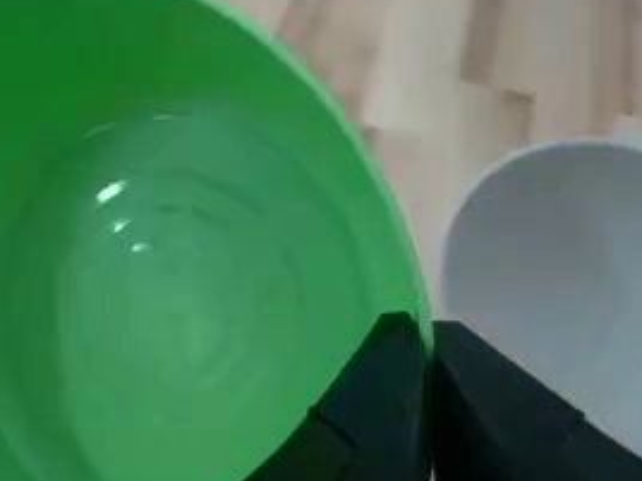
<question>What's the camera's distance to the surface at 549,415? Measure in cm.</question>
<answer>About 7.5 cm.</answer>
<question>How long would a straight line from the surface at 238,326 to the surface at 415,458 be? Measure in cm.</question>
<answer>They're about 9.6 cm apart.</answer>
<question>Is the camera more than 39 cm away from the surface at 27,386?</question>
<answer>No</answer>
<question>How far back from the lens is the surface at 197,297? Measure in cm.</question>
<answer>Estimated at 16.3 cm.</answer>
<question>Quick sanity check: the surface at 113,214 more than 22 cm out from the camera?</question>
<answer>No</answer>
